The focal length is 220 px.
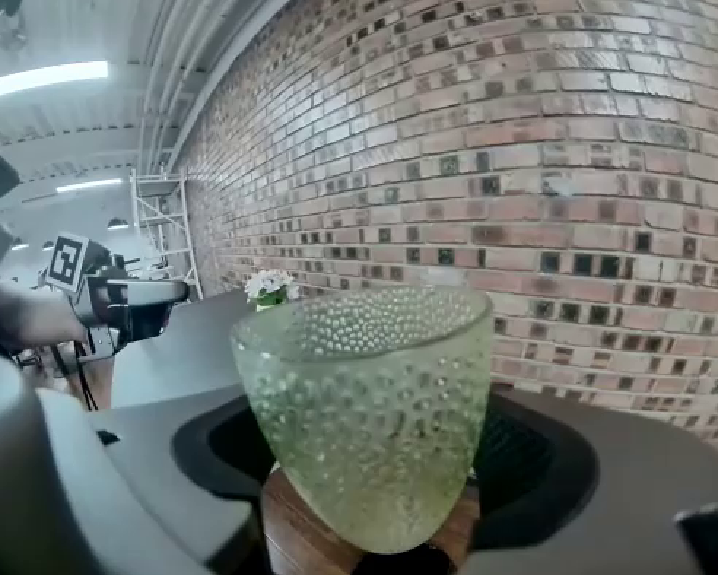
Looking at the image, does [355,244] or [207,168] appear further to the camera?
[207,168]

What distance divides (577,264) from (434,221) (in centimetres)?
37.3

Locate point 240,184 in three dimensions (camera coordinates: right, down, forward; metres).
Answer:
(-0.740, -0.622, 1.193)

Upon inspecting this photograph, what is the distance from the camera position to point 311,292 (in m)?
0.99

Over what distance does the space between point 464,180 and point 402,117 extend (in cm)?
26.3

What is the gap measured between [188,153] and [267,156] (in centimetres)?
189.7

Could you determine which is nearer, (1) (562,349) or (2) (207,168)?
(1) (562,349)

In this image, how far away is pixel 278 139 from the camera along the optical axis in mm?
868

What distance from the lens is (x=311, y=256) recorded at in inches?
36.27

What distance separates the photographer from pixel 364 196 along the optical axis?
26.61 inches

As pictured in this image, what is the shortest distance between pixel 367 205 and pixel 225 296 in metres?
1.03

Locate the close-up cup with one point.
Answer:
(365, 409)

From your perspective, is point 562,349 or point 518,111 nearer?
point 518,111

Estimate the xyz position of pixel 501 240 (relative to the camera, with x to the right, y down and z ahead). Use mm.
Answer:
(343, -113, 463)

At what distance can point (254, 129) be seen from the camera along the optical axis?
3.189 ft

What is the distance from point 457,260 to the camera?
548mm

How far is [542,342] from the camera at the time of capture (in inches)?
17.97

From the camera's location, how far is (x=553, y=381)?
453mm
